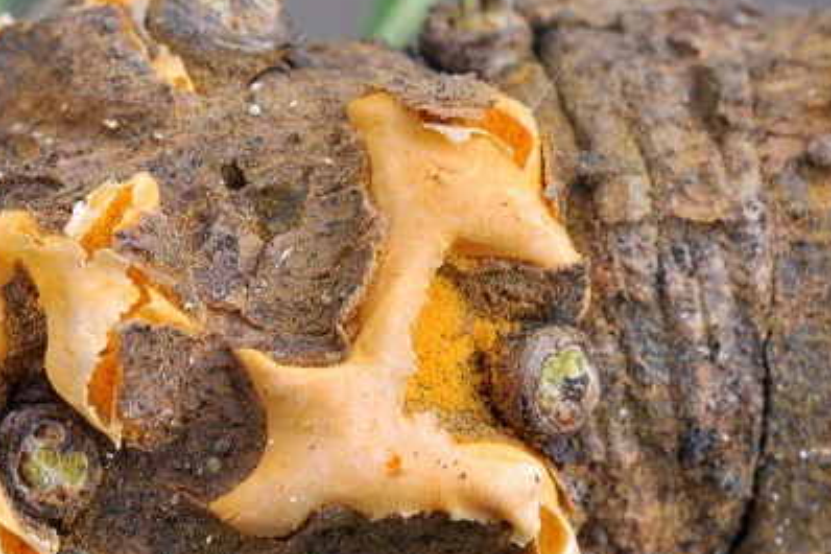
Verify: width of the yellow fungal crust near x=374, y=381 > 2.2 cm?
No.

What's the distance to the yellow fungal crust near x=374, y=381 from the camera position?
9.0 cm.

